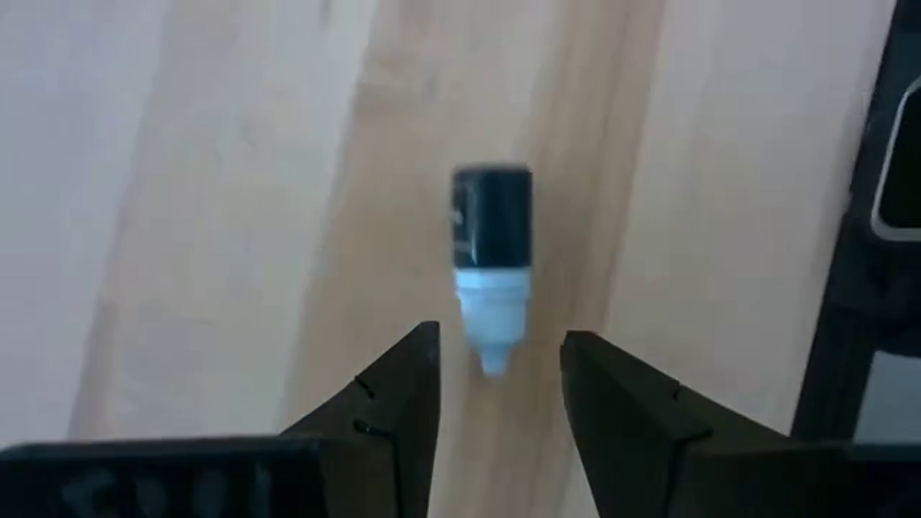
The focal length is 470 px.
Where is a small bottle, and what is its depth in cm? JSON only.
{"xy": [491, 202], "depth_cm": 10.4}
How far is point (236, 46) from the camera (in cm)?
11.1
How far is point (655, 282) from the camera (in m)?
0.13
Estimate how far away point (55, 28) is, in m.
0.11
